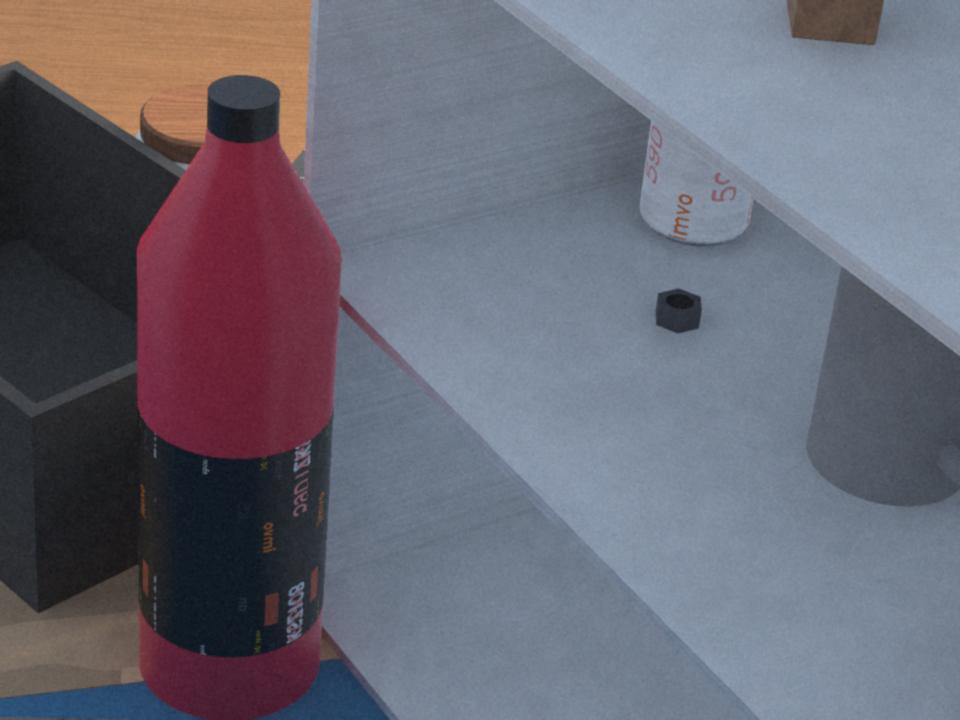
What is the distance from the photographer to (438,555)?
3.912 feet

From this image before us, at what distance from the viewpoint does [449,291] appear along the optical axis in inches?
40.93

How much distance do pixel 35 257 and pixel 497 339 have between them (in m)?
0.485

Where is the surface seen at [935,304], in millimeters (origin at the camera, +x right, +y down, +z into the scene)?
(137, -17, 692)

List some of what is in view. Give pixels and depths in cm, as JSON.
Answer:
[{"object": "nut", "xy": [678, 310], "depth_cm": 102.3}]

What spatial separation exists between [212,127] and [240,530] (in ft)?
0.615

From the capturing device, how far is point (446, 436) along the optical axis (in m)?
1.162

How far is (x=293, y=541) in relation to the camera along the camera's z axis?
104.2 cm

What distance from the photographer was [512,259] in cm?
106.7

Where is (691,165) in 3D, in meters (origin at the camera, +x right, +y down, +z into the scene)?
(0.098, -0.090, 1.062)

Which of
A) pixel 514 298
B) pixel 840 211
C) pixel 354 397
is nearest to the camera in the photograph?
pixel 840 211

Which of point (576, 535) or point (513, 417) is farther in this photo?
point (513, 417)

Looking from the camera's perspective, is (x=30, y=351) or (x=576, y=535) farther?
(x=30, y=351)

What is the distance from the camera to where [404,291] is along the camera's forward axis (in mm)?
1037

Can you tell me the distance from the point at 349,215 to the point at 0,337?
0.359m

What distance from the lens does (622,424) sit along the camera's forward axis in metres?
0.965

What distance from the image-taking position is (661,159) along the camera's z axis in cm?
107.1

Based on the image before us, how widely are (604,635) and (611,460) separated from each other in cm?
22.9
